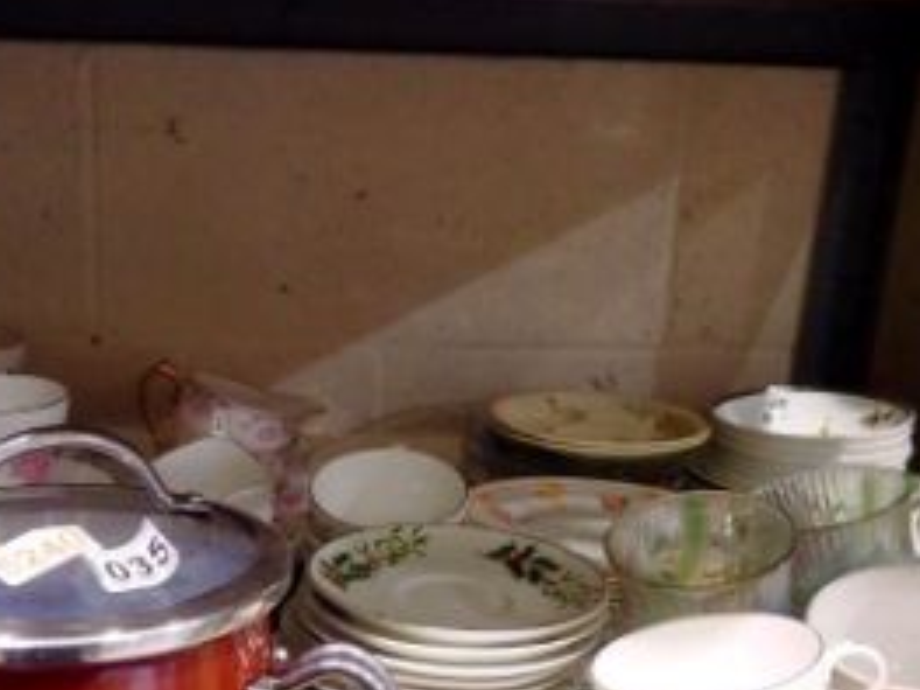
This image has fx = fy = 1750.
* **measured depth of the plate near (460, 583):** 36 in.
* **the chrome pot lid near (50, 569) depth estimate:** 28 in.
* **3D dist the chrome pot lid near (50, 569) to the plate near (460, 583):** 11 in.
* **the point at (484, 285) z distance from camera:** 47 in.
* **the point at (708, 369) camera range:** 48 in.
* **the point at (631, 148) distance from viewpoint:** 46 in.
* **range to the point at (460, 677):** 32 in.
